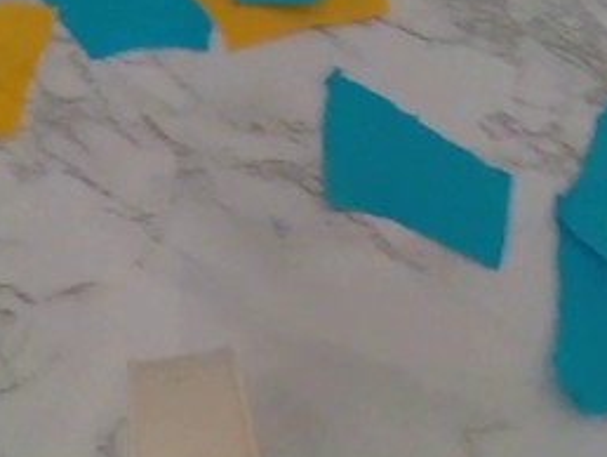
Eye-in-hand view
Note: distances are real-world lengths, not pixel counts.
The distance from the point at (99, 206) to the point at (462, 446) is 13 cm.
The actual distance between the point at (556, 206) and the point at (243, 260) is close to 10 cm.
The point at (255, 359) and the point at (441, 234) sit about 7 cm from each other.
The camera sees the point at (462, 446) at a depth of 27 cm.
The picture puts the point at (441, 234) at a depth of 29 cm.
